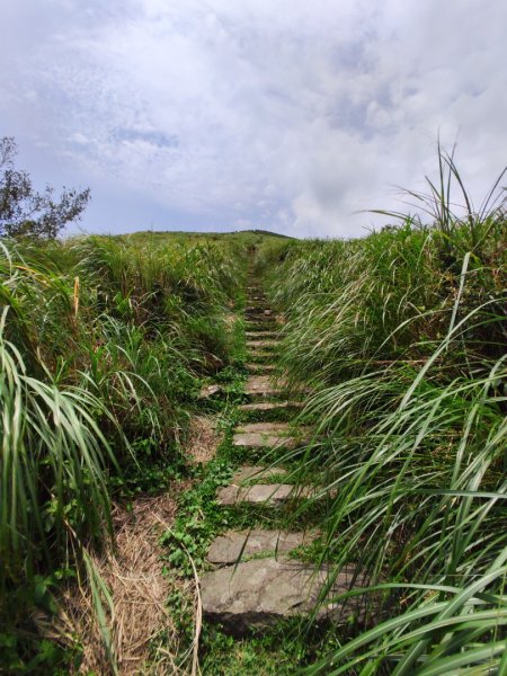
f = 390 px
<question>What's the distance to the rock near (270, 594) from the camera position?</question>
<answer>5.2ft.</answer>
